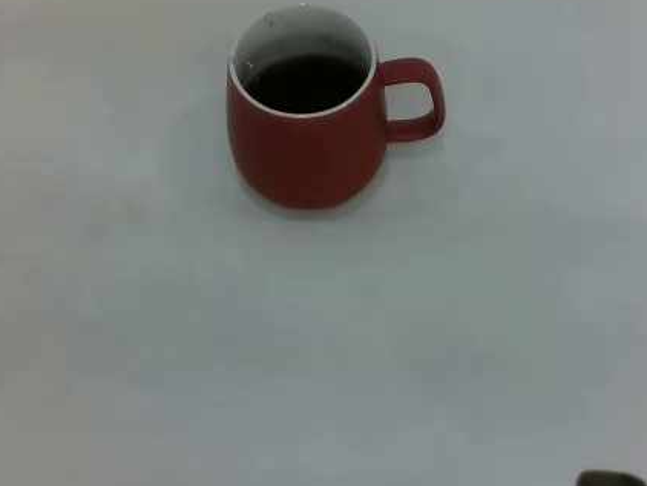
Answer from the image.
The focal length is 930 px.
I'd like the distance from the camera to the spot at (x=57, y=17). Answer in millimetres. Along the camera's viewing axis, the spot at (x=57, y=17) is 653 mm out.
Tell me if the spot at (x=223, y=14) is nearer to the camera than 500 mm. no
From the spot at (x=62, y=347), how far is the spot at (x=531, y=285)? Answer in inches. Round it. Between the spot at (x=62, y=347) and the spot at (x=531, y=285), the distance is 11 in.
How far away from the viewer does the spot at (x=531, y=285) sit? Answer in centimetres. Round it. The depth of the spot at (x=531, y=285) is 55 cm.
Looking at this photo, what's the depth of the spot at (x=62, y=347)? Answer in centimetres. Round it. The distance between the lens and the spot at (x=62, y=347) is 53 cm.
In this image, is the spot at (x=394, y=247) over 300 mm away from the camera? yes
